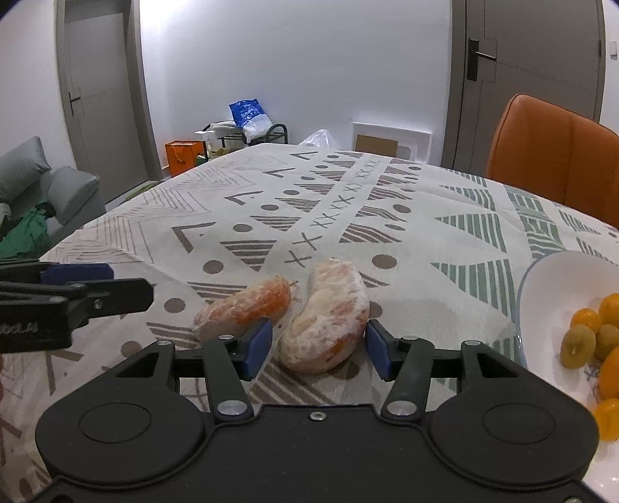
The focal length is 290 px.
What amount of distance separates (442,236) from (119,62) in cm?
285.8

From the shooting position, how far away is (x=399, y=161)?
416 mm

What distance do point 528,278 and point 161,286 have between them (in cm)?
26.3

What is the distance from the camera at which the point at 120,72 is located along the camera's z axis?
1.694 metres

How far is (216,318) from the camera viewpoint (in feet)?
0.517

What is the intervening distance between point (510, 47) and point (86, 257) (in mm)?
1736

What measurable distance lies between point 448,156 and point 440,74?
466 millimetres

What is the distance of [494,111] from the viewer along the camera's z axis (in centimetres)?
115.5

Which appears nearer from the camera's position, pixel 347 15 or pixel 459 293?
pixel 459 293

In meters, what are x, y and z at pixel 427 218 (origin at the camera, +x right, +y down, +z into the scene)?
(0.109, -0.036, 0.270)

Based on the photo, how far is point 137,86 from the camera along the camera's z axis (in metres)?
1.836

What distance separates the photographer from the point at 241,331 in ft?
0.524

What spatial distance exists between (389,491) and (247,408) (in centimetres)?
3.5

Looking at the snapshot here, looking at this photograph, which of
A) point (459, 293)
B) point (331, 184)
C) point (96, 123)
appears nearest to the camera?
point (459, 293)

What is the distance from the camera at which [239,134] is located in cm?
179.0

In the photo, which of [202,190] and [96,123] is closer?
[202,190]

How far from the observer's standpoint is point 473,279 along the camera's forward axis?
19.8cm

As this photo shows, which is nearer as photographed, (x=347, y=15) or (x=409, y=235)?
(x=409, y=235)

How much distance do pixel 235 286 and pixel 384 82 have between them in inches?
61.72

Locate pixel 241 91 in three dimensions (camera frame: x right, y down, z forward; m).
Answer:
(-0.537, -1.160, 1.765)

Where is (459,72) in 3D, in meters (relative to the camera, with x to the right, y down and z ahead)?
(0.727, -0.938, 1.135)

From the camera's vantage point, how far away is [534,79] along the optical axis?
935 mm

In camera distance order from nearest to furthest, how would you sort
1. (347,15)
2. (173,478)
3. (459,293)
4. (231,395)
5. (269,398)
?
1. (173,478)
2. (231,395)
3. (269,398)
4. (459,293)
5. (347,15)
